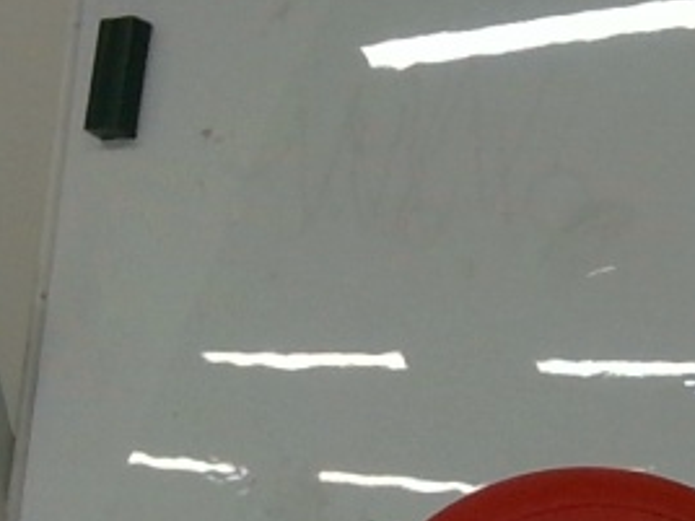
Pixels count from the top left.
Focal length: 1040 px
The surface at column 138, row 94 appears at a camera distance of 1.116 metres.
For the surface at column 543, row 273 versus the surface at column 343, row 112, the deeper object is the surface at column 343, row 112.
The range from the camera to the surface at column 304, row 167 is 0.987 metres.
The surface at column 680, row 172 appears at a camera distance of 0.789 metres.
In this image, the depth of the surface at column 66, row 387 is roughly 1.105 metres.
